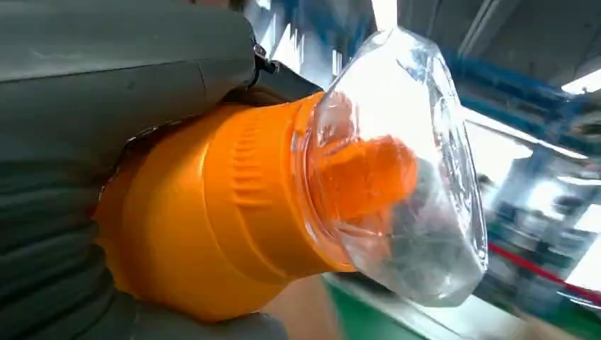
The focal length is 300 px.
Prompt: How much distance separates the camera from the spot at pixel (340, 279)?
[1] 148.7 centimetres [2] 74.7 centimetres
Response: [2]

